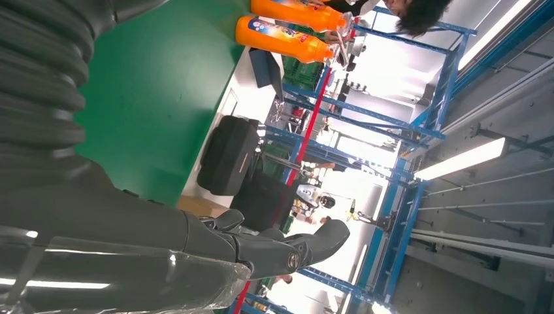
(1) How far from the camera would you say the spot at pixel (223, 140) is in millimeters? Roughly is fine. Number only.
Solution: 892
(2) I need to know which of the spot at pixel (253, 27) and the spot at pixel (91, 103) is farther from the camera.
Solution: spot at pixel (253, 27)
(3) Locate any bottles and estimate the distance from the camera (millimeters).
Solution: (287, 39), 751 millimetres
